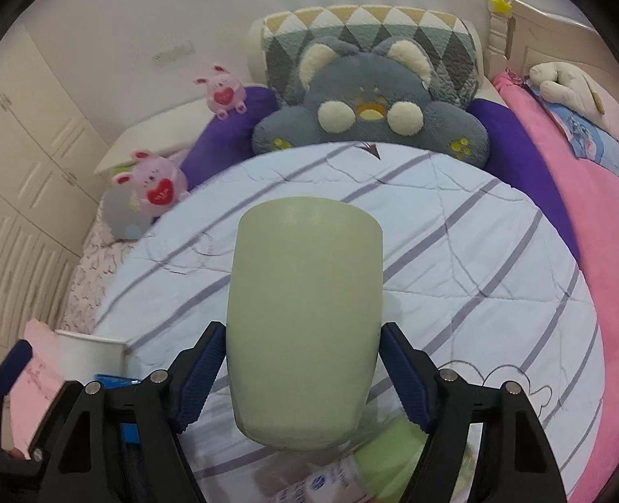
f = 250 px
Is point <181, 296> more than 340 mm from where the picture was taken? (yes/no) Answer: no
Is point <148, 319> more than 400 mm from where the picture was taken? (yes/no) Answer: no
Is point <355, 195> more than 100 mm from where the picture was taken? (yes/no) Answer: yes
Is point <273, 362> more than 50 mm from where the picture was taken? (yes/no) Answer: yes
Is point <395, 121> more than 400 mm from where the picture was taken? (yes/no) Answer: yes
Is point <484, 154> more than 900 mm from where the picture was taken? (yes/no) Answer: no
